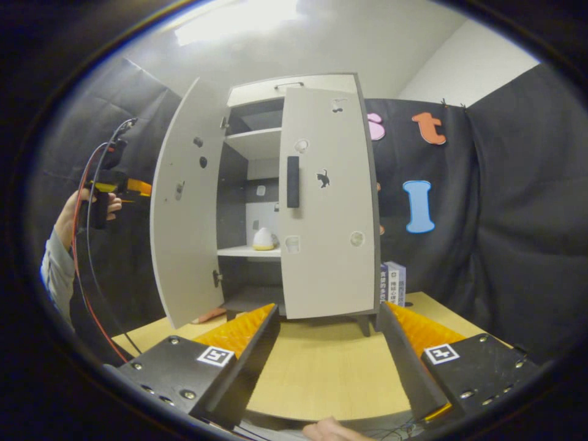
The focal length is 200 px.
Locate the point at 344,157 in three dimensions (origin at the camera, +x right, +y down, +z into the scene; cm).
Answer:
(13.8, -20.7, 52.1)

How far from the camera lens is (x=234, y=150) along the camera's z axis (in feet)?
2.433

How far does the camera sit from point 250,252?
57.5 centimetres

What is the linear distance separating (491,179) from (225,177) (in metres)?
1.318

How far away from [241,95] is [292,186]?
1.786ft

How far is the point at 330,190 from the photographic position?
0.517 m

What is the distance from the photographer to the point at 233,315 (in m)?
0.586

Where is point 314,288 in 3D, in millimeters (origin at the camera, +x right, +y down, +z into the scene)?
(51, 209, 500)

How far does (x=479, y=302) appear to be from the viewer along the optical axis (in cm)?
66.6

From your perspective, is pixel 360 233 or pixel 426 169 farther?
pixel 426 169

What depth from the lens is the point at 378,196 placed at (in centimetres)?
93.9

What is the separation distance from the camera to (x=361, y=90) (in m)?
0.545

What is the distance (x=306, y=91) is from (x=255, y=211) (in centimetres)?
59.8

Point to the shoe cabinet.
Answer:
[278,202]

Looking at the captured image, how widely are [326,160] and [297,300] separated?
44.7 centimetres

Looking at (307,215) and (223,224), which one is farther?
(223,224)

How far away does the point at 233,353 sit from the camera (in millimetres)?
72

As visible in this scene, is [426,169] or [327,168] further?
[426,169]
